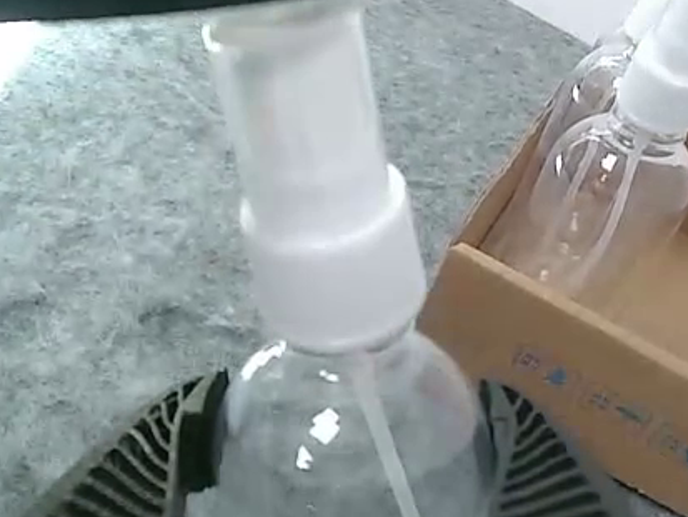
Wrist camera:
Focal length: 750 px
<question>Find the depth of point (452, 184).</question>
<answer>It's roughly 14.1 inches from the lens.</answer>
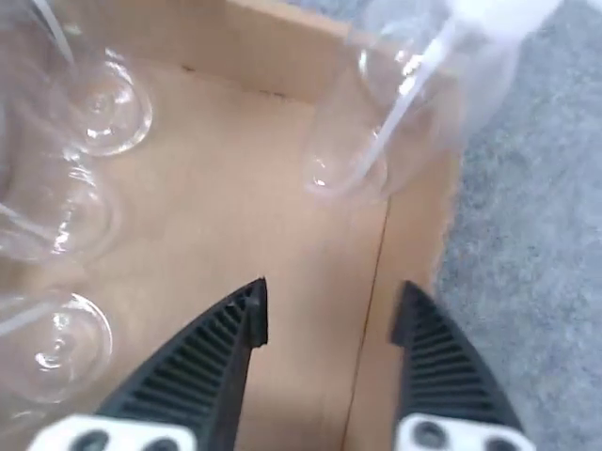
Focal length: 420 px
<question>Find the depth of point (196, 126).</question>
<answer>It's roughly 8.2 inches from the lens.</answer>
